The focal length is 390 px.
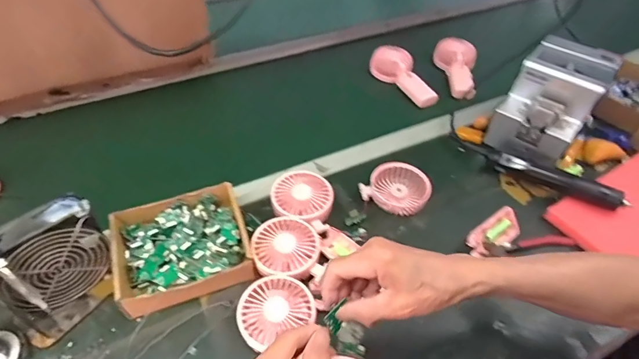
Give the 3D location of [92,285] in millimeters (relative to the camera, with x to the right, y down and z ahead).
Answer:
(-291, 136, 495)

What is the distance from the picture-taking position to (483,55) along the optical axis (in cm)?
122.7

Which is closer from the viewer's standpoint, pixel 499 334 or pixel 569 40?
pixel 499 334

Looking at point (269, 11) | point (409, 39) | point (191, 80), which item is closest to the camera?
point (191, 80)

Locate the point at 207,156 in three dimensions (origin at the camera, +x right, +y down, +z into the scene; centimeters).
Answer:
(-25.3, -5.2, 87.1)

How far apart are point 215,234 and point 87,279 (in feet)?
0.529

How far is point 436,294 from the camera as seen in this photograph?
0.326 m

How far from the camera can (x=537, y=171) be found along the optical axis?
0.610 meters

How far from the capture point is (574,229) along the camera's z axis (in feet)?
1.840

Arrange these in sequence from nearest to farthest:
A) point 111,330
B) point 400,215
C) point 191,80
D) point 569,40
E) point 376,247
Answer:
point 376,247 → point 111,330 → point 400,215 → point 569,40 → point 191,80

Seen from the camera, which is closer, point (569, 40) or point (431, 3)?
point (569, 40)

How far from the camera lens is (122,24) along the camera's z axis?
2.549ft

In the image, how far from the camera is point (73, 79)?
77.1 cm

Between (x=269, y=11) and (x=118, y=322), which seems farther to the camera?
(x=269, y=11)

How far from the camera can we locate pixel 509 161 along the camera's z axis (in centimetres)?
62.9

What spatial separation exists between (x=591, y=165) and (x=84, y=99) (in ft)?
3.043

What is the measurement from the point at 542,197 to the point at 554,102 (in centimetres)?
15.2

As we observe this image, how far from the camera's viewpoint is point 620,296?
36.8 centimetres

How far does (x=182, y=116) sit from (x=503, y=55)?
3.252ft

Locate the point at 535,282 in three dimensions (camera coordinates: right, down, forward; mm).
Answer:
(197, 94, 352)

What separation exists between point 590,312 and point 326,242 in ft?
1.027

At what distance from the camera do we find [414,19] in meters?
1.009
